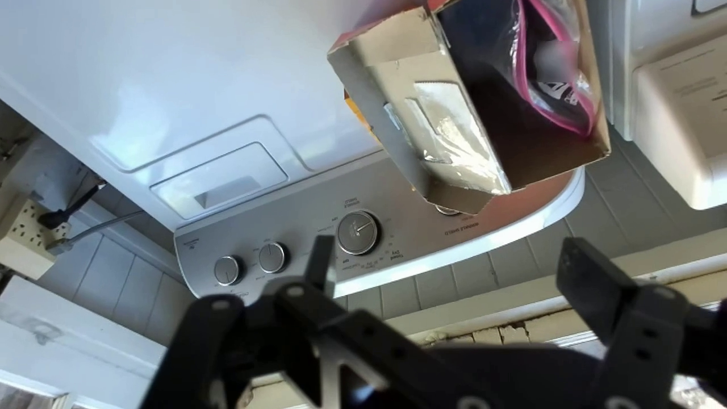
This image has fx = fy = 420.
I need to know: is the spot at (206,374) nearer the camera than the spot at (674,305) is? (Y/N) Answer: Y.
The spot at (525,200) — depth? Round it. Use a full sentence. Answer: The spot at (525,200) is at a depth of 59 cm.
How much farther than the spot at (561,286) is the spot at (15,388) from the camera? Round it. Use a full sentence. Answer: The front-to-back separation from the spot at (561,286) back to the spot at (15,388) is 50 cm.
